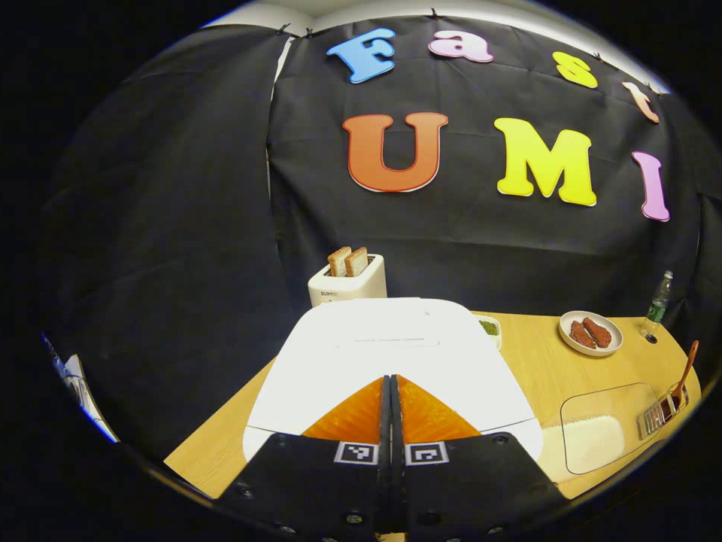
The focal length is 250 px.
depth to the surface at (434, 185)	60 centimetres
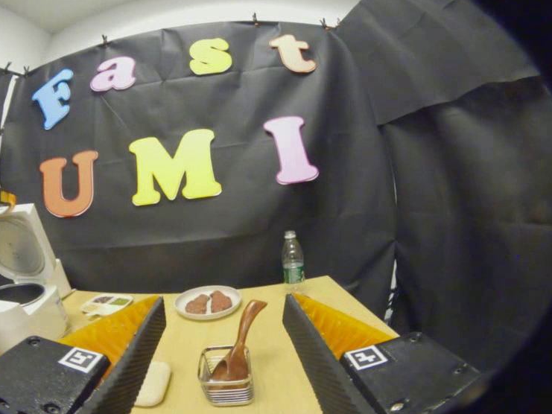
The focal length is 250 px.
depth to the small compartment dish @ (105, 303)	60 centimetres
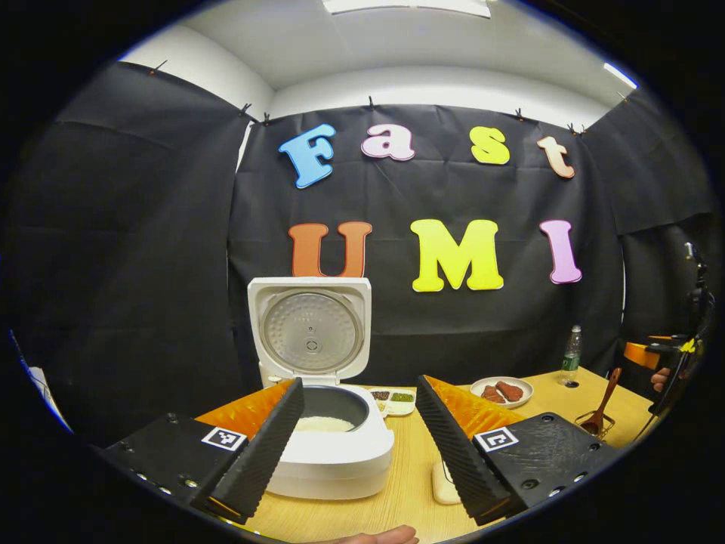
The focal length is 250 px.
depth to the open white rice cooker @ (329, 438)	22 centimetres
